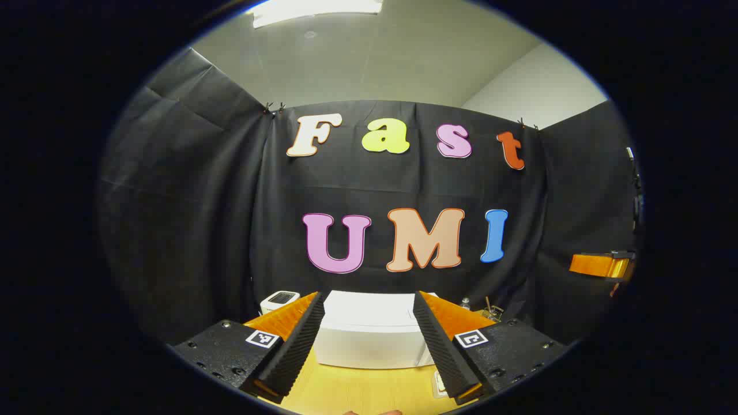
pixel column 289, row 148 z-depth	84.5 centimeters
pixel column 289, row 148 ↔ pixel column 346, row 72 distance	147.0 centimeters
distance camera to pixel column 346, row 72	145.1 centimeters
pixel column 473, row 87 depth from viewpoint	138.9 centimeters
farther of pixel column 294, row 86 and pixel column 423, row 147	Pixel column 294, row 86
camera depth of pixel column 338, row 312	46.0 centimeters
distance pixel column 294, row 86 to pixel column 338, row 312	244.9 centimeters
